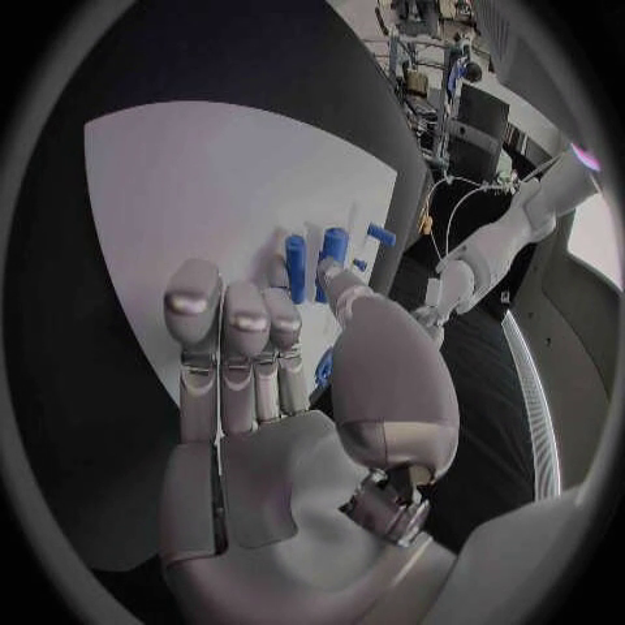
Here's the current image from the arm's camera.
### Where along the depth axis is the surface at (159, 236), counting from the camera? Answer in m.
~0.067 m.

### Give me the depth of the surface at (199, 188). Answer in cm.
~7.4 cm.

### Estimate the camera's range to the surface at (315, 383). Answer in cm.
~38.6 cm.

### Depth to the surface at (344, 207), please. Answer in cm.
~18.5 cm.

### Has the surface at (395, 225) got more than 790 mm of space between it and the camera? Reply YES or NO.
NO.

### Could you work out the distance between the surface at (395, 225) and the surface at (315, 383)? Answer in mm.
~366 mm.

